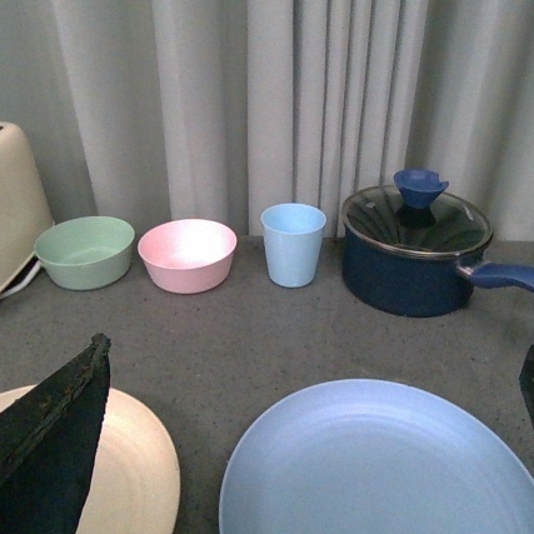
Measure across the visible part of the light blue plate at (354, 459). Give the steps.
Actual span ≈ 21.4 cm
Edges: (230, 460), (518, 460)
Apparent span = 518 − 230 = 288 px
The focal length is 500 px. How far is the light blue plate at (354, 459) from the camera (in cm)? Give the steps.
Depth = focal length × actual span / apparent span = 500 × 21.4 / 288 = 37.2 cm
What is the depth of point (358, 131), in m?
0.63
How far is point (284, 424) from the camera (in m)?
0.41
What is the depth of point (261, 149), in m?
0.65
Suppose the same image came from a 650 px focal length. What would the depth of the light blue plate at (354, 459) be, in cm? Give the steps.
Depth = focal length × actual span / apparent span = 650 × 21.4 / 288 = 48.3 cm
